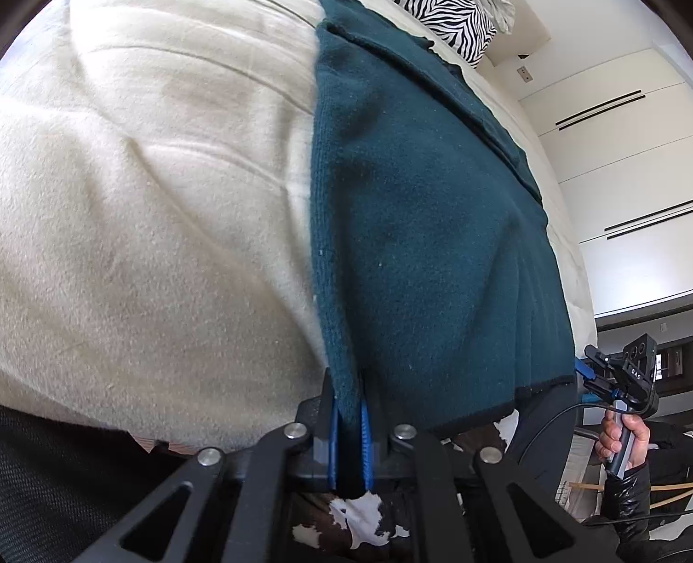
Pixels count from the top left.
The Euclidean distance from point (428, 327) to the teal sweater at (418, 242) measures 4.4 centimetres.
Measured point to point, point (486, 389) and point (569, 270) are 56.3 centimetres apart.
Comparing the teal sweater at (418, 242) and point (221, 410), the smaller distance from the camera belongs to point (221, 410).
Of the pair point (486, 389) and point (369, 431), the one farther out is point (486, 389).
The estimated depth of point (301, 409) from the camera is 8.4 centimetres.
The straight-line distance between point (369, 431) and point (297, 260) is 6.2 centimetres.
Between point (569, 270) and point (297, 260), the lens is nearest to point (297, 260).
The direct distance between point (221, 410) and point (301, 409) works out to 2.6 centimetres.
